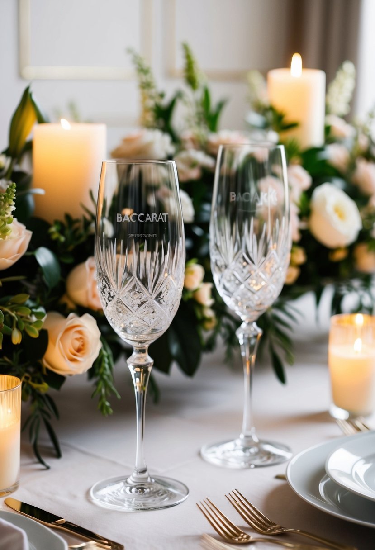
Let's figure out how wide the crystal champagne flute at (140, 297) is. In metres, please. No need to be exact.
I'd estimate 0.05 metres.
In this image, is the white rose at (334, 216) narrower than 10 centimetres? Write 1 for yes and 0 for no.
1
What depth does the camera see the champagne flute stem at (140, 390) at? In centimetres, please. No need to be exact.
Approximately 72 centimetres.
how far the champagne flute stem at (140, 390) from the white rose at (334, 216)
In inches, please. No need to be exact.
Somewhere around 14 inches.
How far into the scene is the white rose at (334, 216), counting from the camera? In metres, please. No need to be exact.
Its depth is about 1.01 metres.
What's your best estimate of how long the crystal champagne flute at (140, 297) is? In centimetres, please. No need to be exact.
Maybe 23 centimetres.
